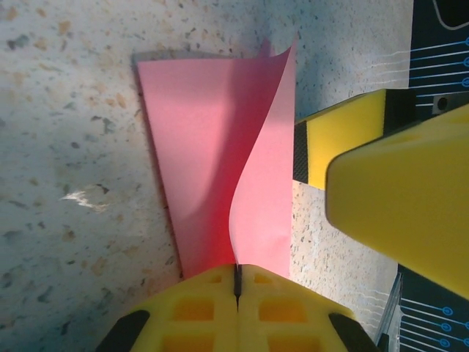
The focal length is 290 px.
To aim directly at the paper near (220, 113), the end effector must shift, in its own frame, up.
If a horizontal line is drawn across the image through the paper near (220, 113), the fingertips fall below it.
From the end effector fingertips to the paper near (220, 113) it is 0.056 m.
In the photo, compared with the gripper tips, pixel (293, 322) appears lower.
